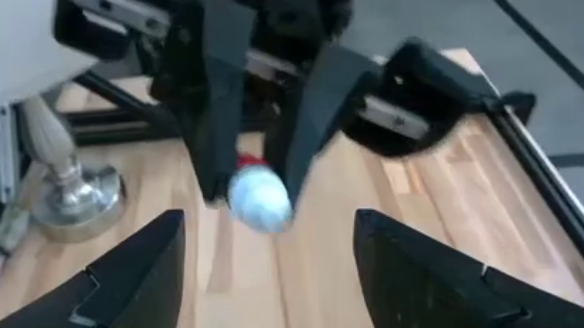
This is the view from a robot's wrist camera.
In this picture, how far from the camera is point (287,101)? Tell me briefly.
Roughly 19.4 cm.

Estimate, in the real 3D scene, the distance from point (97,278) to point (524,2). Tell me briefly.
Estimated: 325.2 cm.

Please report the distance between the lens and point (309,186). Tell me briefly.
66.1 cm, roughly.

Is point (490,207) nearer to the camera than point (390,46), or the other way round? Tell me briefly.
Point (490,207).

